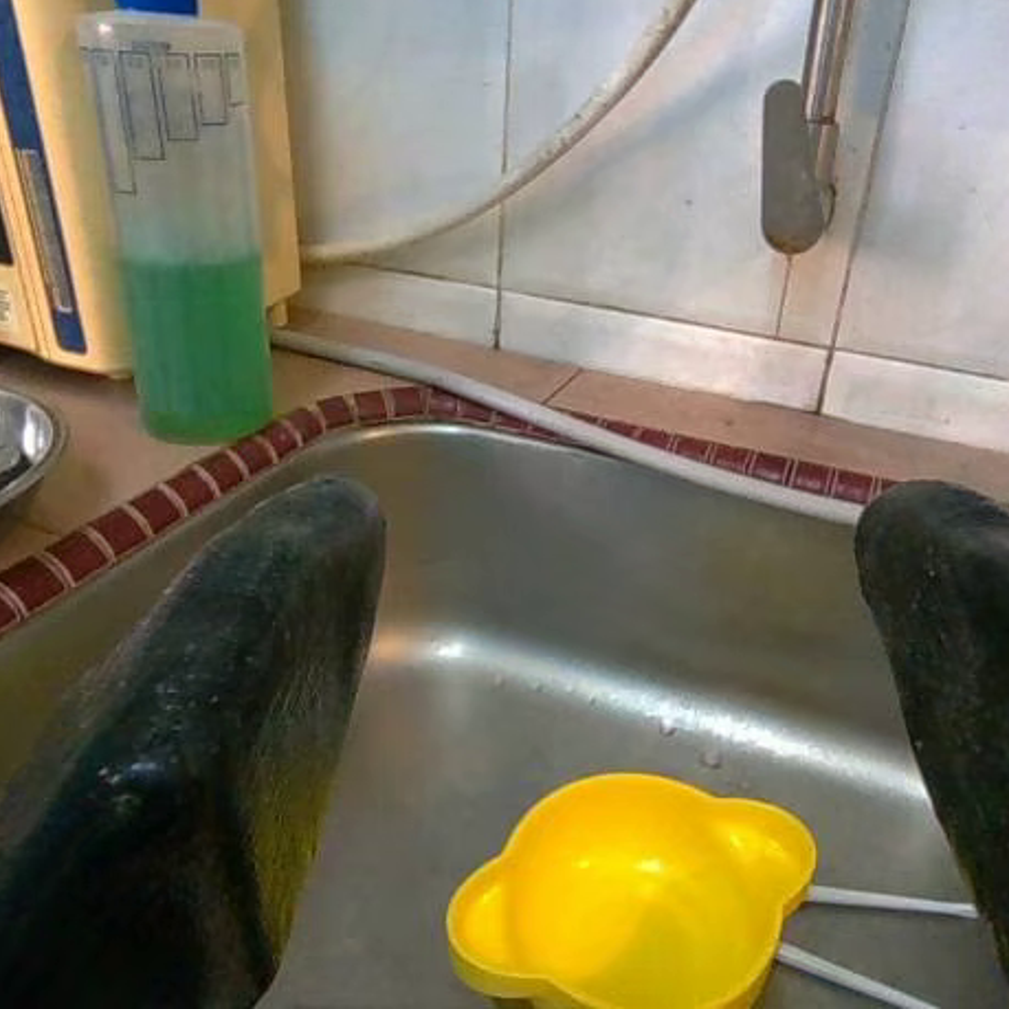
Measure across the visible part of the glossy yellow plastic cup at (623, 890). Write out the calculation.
Real size: about 13.2 cm
Edge pixels: (456, 890), (807, 890)
Size in the image = 807 - 456 = 351 px
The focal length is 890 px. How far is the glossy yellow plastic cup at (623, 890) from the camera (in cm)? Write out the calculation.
Depth = focal length * real size / size in the image = 890 * 13.2 / 351 = 33.5 cm
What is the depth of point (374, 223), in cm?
52.6
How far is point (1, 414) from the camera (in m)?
0.36
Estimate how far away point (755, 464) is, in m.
0.42
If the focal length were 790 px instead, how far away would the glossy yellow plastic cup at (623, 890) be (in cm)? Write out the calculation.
Depth = focal length * real size / size in the image = 790 * 13.2 / 351 = 29.7 cm
